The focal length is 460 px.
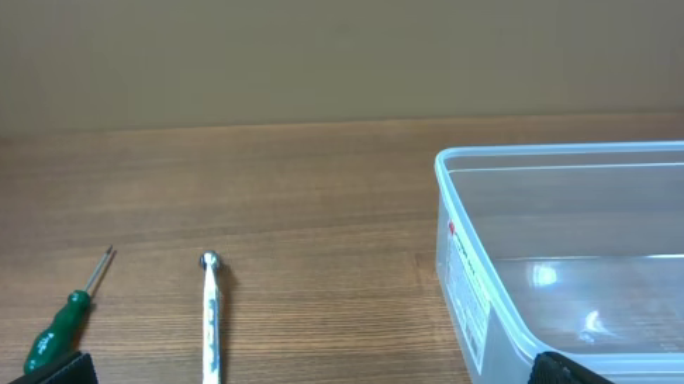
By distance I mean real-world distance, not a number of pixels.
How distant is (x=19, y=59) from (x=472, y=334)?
0.609 m

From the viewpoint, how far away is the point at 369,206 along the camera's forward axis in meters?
0.444

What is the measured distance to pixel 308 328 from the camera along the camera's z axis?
1.028ft

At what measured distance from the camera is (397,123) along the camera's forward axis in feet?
2.011

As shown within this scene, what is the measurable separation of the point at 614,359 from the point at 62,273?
38.1 centimetres

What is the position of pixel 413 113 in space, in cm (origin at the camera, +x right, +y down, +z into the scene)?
(9.5, -10.6, 62.9)

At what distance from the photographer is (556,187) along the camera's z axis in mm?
342

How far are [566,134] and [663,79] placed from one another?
0.177 meters

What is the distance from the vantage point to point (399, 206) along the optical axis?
444 millimetres

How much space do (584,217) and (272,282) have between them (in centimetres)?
24.6

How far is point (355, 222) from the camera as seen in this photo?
0.421 metres

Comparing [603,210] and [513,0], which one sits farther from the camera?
[513,0]

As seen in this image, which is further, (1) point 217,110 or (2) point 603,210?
(1) point 217,110

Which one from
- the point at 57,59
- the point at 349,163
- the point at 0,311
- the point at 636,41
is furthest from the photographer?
the point at 636,41

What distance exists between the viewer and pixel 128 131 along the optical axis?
0.596 m

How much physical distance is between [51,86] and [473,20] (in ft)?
1.766

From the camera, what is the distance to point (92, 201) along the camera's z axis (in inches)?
17.77

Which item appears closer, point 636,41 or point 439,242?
point 439,242

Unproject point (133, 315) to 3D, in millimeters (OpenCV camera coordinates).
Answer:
(-153, 91, 321)

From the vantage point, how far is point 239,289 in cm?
34.7

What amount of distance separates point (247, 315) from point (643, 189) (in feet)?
1.011

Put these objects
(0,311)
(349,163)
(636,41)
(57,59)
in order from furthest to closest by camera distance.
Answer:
(636,41), (57,59), (349,163), (0,311)

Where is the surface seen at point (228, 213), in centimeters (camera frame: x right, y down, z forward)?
(-10.9, 2.1, 43.4)
